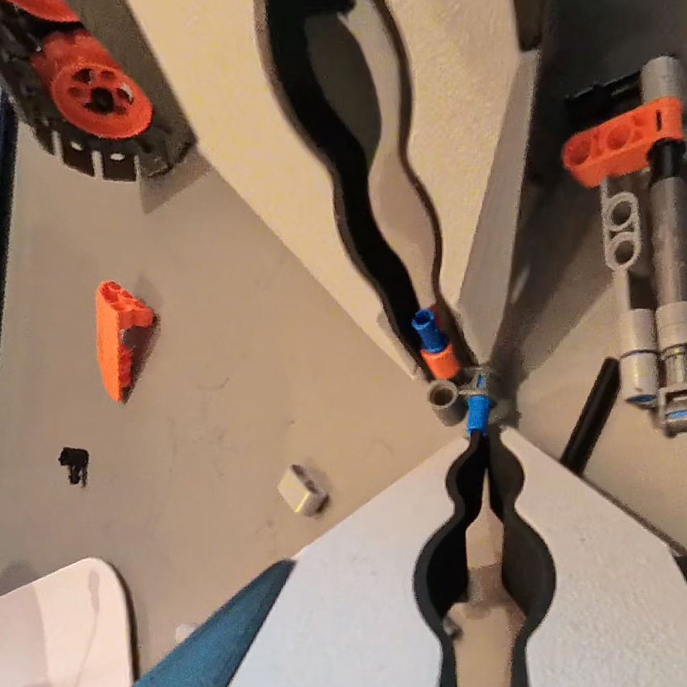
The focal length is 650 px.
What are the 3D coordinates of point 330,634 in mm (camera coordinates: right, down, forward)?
(-2, 37, 78)

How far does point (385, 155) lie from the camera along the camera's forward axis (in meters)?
0.20

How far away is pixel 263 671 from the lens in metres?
0.07

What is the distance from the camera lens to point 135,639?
0.803 ft

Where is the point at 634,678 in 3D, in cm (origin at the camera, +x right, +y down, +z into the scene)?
(3.3, 3.8, 6.3)

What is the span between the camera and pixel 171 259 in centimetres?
27.9

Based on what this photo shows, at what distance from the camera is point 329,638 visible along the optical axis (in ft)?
0.25

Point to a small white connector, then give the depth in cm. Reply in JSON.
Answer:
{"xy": [303, 490], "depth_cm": 18.6}

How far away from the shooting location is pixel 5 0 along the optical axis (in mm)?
252

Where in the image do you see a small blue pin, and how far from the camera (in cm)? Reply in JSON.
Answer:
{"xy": [477, 409], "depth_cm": 14.3}

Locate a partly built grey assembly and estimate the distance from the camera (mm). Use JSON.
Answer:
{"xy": [665, 248], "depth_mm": 116}

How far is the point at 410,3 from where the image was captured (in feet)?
0.38

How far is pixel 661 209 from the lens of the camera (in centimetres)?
12.0

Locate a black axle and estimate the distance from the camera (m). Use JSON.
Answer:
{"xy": [586, 411], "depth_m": 0.130}
